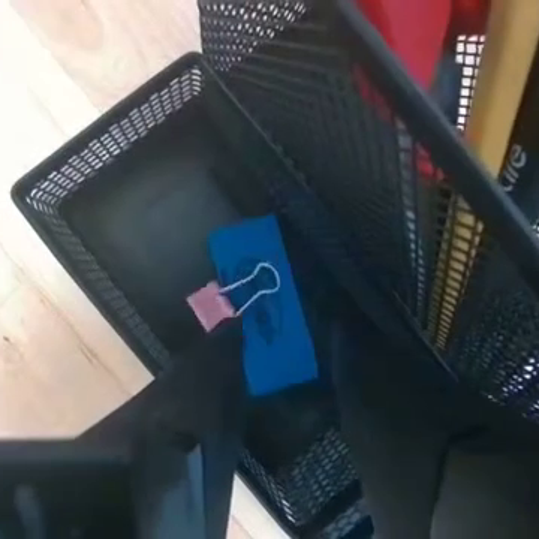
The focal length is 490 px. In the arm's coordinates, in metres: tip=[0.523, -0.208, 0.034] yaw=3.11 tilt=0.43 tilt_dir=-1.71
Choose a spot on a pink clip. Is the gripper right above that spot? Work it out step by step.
Pink clip: pixel (210, 306)
Going straight down, the gripper lands at: (275, 343)
Error right in the image ≈ -0.018 m
Error up in the image ≈ 0.010 m
Image right, in the arm's axes = (cos(yaw), sin(yaw)) = (cos(3.11), sin(3.11)) = (-1.000, 0.032)
Image up, in the arm's axes = (-sin(yaw), cos(yaw)) = (-0.032, -1.000)
Move = error right × image right + error up × image up = -0.018 × (-1.000, 0.032) + 0.010 × (-0.032, -1.000) = (0.018, -0.011) m
Goal = tip + move = (0.523, -0.208) + (0.018, -0.011) = (0.541, -0.219) m
Distance to move = √(0.018² + (-0.011)²) = 0.021 m
Lined up (within 0.02 m)? 0.021 ≥ 0.02, so no
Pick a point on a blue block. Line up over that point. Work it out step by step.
Blue block: pixel (267, 306)
Going straight down, the gripper lands at: (275, 343)
Error right in the image ≈ -0.002 m
Error up in the image ≈ 0.010 m
Image right, in the arm's axes = (cos(yaw), sin(yaw)) = (cos(3.11), sin(3.11)) = (-1.000, 0.032)
Image up, in the arm's axes = (-sin(yaw), cos(yaw)) = (-0.032, -1.000)
Move = error right × image right + error up × image up = -0.002 × (-1.000, 0.032) + 0.010 × (-0.032, -1.000) = (0.002, -0.010) m
Goal = tip + move = (0.523, -0.208) + (0.002, -0.010) = (0.525, -0.218) m
Distance to move = √(0.002² + (-0.010)²) = 0.010 m
Already lined up (within 0.02 m)? 0.010 < 0.02, so yes
